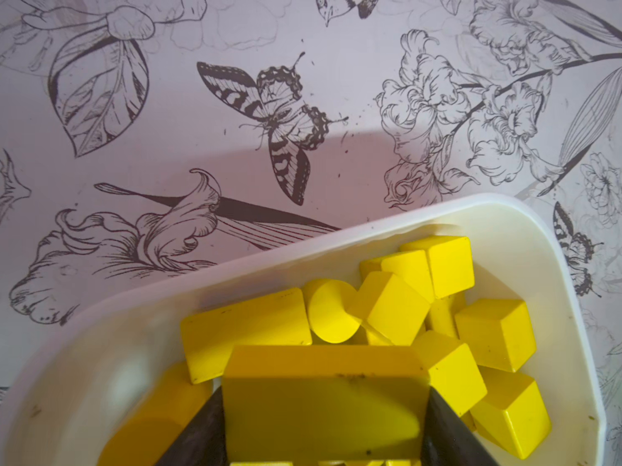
The yellow block located at (320, 413) — how long is it? 5.8 cm
Let me know the depth of the tub located at (524, 241). 15.2 cm
What is the distance between the tub located at (524, 241) and the yellow block located at (320, 413), measured point to point? 13.9 cm
What is the depth value of the yellow block located at (320, 413)? 7.9 cm
